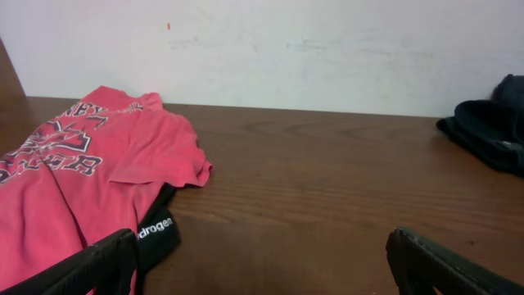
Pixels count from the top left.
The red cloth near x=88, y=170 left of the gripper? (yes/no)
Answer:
yes
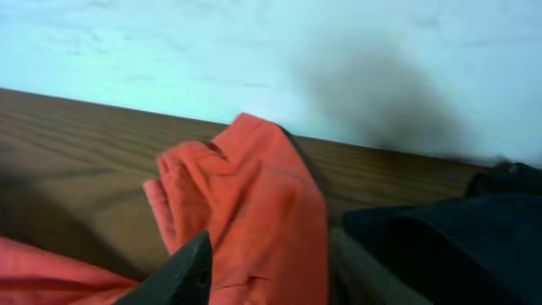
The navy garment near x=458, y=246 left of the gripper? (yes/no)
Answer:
no
